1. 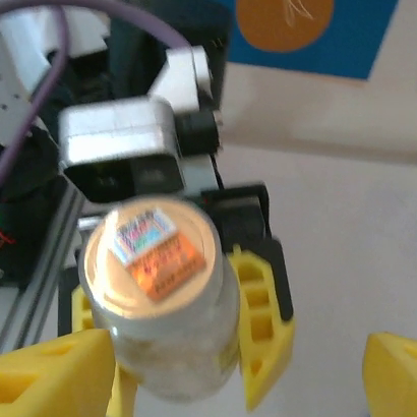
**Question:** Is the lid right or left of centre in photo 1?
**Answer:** left

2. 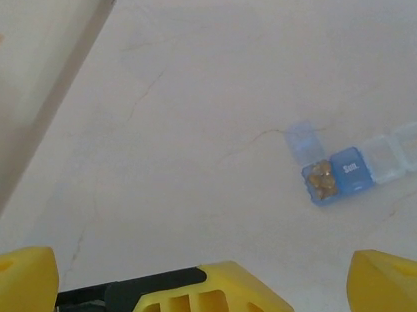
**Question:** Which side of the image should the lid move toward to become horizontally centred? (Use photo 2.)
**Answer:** left

